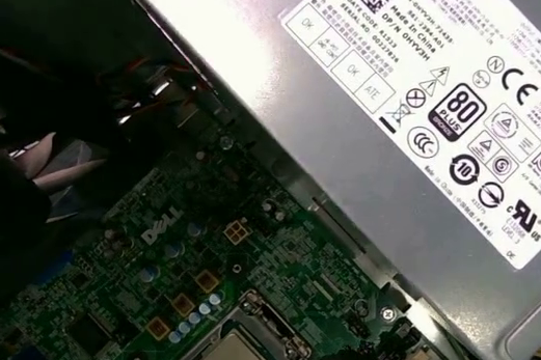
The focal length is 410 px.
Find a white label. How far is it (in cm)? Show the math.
Pixel: (455, 97)
Edge pixels: (399, 147), (529, 23)
Size in pixels = √((529 − 399)² + (147 − 23)²) = 180 px
Real size ≈ 4.3 cm
Depth = focal length × real size / size in pixels = 410 × 4.3 / 180 = 9.8 cm
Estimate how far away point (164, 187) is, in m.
0.231
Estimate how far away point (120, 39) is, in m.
0.151
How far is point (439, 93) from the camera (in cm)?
9.4
